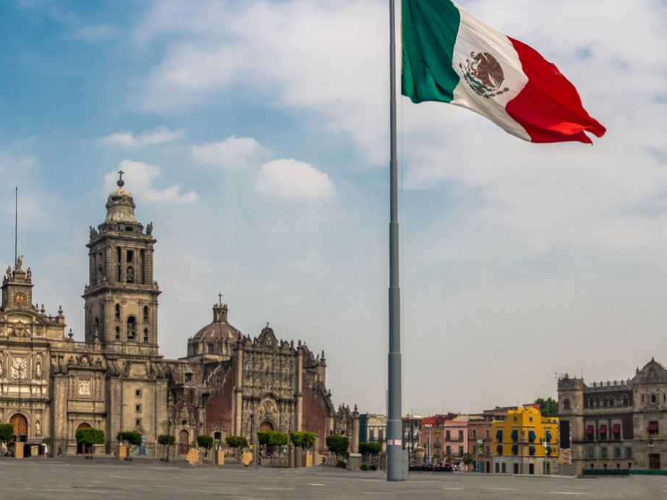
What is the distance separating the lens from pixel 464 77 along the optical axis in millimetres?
26123

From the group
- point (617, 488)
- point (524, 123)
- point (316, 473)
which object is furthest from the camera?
point (316, 473)

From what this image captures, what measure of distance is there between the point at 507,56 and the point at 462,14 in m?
1.51

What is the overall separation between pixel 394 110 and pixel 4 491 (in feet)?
40.6

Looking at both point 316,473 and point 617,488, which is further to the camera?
point 316,473

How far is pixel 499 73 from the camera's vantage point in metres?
25.9

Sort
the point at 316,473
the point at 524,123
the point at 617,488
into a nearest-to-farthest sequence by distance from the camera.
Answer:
the point at 524,123 → the point at 617,488 → the point at 316,473

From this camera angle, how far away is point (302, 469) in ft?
169

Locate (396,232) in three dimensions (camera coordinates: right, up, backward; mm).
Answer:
(1533, 428, -27970)

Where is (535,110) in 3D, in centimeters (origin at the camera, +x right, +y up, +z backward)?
(451, 313, -2558)

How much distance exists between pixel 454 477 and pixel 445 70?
19.5 m

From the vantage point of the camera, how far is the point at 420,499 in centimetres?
2400

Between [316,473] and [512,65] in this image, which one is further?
[316,473]

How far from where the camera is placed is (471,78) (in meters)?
26.0

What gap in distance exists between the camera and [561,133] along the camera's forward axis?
2528 cm

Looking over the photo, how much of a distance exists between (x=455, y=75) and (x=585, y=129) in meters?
3.22

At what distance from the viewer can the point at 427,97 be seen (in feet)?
87.1

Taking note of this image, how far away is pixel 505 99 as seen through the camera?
2571 centimetres

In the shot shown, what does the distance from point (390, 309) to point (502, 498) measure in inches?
203

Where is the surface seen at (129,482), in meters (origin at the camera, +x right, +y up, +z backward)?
(-5.65, -6.50, -33.07)

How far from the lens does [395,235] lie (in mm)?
27911

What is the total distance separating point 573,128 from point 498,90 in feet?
6.20

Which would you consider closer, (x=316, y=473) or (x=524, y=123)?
(x=524, y=123)
